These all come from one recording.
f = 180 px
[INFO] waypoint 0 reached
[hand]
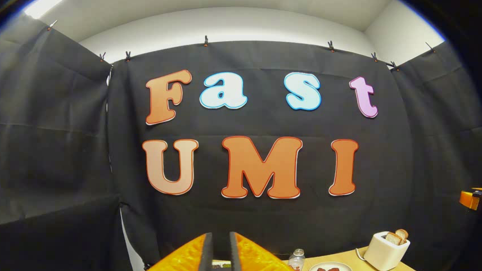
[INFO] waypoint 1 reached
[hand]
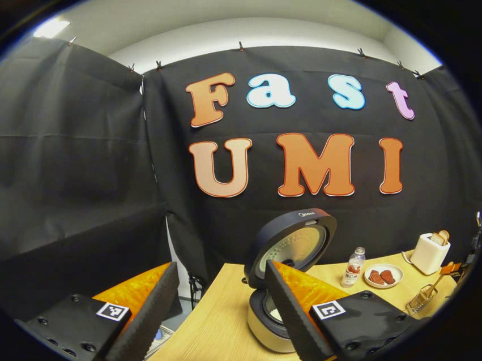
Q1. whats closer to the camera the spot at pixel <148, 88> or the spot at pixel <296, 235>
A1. the spot at pixel <296, 235>

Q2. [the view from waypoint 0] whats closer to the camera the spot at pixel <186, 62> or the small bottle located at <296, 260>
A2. the small bottle located at <296, 260>

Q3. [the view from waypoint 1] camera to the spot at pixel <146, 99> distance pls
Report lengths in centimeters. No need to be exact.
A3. 88 cm

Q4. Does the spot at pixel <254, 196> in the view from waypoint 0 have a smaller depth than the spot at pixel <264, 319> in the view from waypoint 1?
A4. no

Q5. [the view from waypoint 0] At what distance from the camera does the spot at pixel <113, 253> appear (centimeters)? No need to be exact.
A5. 60 cm

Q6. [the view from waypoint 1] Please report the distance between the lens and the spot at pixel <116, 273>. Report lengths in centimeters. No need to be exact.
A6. 52 cm

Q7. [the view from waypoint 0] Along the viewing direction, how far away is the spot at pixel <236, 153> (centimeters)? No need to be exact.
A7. 80 cm

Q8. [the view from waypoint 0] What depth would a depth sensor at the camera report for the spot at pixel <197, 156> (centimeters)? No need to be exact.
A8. 81 cm

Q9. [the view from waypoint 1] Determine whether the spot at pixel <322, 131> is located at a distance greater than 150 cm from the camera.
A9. no

